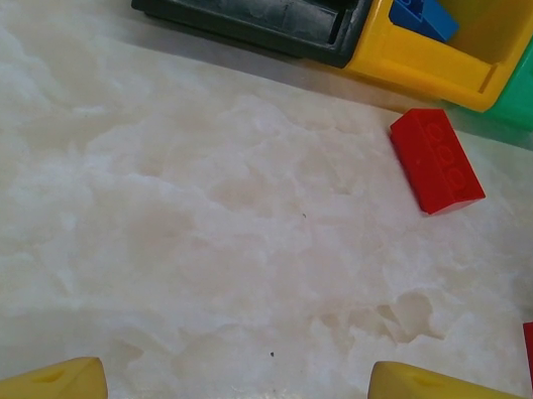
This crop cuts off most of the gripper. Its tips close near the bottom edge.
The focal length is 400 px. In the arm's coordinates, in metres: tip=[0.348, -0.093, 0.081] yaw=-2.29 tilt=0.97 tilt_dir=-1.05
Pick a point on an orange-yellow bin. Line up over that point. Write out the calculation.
Orange-yellow bin: pixel (466, 71)
Spot straight below the gripper: (161, 394)
Offset right in the image ≈ 0.165 m
Offset up in the image ≈ 0.194 m
Image right, in the arm's axes = (cos(yaw), sin(yaw)) = (cos(-2.29), sin(-2.29)) = (-0.659, -0.752)
Image up, in the arm's axes = (-sin(yaw), cos(yaw)) = (0.752, -0.659)
Move = offset right × image right + offset up × image up = 0.165 × (-0.659, -0.752) + 0.194 × (0.752, -0.659) = (0.037, -0.252) m
Target = tip + move = (0.348, -0.093) + (0.037, -0.252) = (0.385, -0.345) m
Length of the move = √(0.037² + (-0.252)²) = 0.255 m
Lined up already (within 0.02 m)? 0.255 ≥ 0.02, so no
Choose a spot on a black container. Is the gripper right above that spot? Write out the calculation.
Black container: pixel (312, 24)
Spot straight below the gripper: (161, 394)
Offset right in the image ≈ 0.051 m
Offset up in the image ≈ 0.179 m
Image right, in the arm's axes = (cos(yaw), sin(yaw)) = (cos(-2.29), sin(-2.29)) = (-0.659, -0.752)
Image up, in the arm's axes = (-sin(yaw), cos(yaw)) = (0.752, -0.659)
Move = offset right × image right + offset up × image up = 0.051 × (-0.659, -0.752) + 0.179 × (0.752, -0.659) = (0.101, -0.156) m
Target = tip + move = (0.348, -0.093) + (0.101, -0.156) = (0.449, -0.249) m
Length of the move = √(0.101² + (-0.156)²) = 0.186 m
Lined up (within 0.02 m)? 0.186 ≥ 0.02, so no
